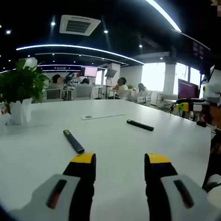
[INFO] depth of the remote at (x=139, y=124): 467 millimetres.
[INFO] depth of the thin flat white sheet at (x=102, y=116): 586 millimetres.
[INFO] depth of point (x=86, y=86): 2248 millimetres.
[INFO] depth of the white table at (x=116, y=138): 353 millimetres.
[INFO] depth of the laser pointer at (x=73, y=141): 291 millimetres.
[INFO] depth of point (x=143, y=71): 5276 millimetres.
[INFO] farther one between point (x=145, y=103) and point (x=77, y=135): Point (x=145, y=103).
[INFO] point (x=129, y=145) distance to camera: 309 millimetres.
